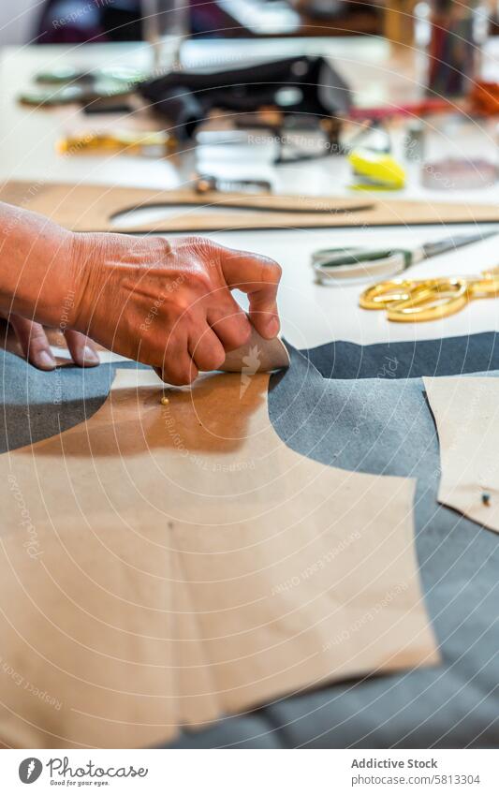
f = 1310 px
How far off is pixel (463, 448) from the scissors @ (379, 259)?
33.8 centimeters
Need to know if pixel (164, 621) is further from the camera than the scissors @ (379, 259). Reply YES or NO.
NO
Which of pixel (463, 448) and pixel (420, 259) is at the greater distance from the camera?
Pixel (420, 259)
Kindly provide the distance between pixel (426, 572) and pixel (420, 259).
46.5 centimeters
